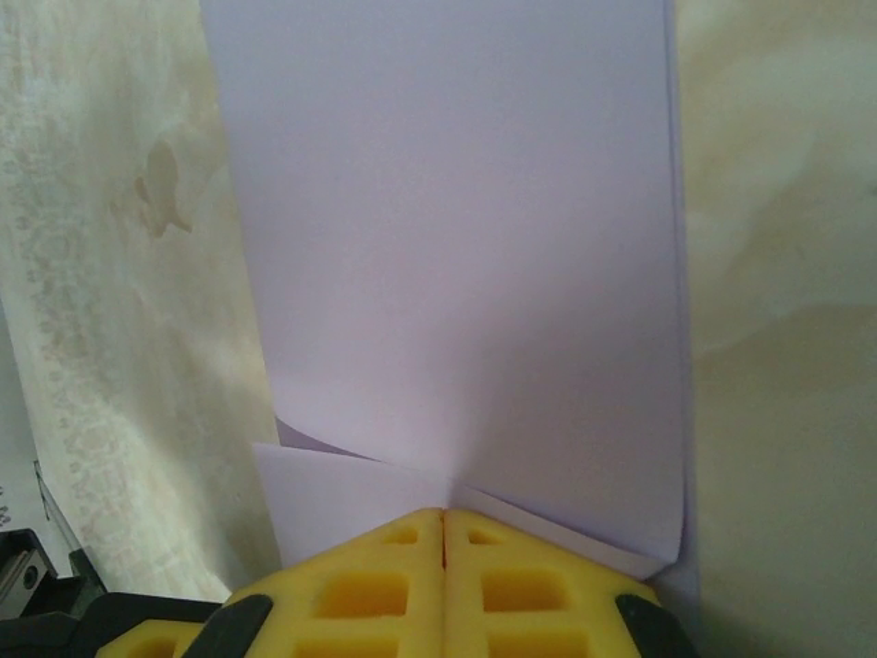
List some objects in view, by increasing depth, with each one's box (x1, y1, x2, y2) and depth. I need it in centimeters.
white paper sheet: [203, 0, 688, 561]; 8.0 cm
white paper sheet: [254, 444, 666, 578]; 12.8 cm
black plastic part: [0, 529, 106, 617]; 15.9 cm
white paper sheet: [0, 306, 78, 577]; 62.1 cm

